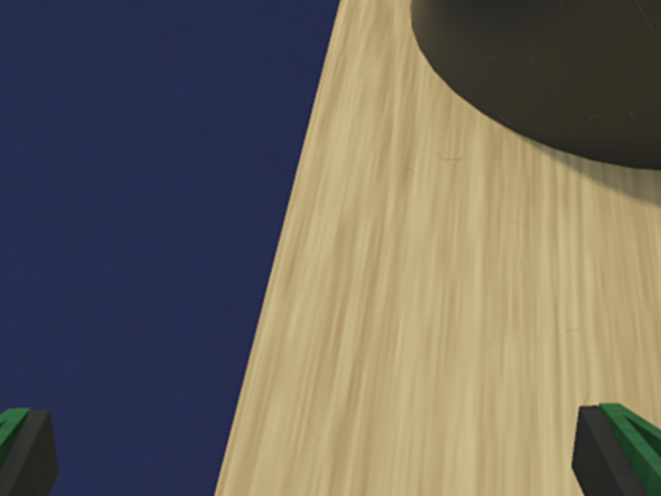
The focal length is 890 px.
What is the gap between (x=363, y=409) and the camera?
15.4 centimetres

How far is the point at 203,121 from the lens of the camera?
1.310m

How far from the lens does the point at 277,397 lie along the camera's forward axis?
154 mm

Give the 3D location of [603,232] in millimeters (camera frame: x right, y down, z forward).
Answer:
(58, -3, 189)

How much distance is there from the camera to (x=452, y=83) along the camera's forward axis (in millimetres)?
217

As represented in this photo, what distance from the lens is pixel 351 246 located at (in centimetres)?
18.0

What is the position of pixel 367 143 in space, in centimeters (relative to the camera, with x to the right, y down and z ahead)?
(0.8, -2.4, 20.1)

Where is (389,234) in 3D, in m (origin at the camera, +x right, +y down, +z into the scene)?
(0.012, -0.003, 0.183)

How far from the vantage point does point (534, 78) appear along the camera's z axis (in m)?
0.197

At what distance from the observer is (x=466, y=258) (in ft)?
0.592

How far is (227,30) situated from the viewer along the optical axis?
1468 mm

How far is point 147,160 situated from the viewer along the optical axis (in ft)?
4.082
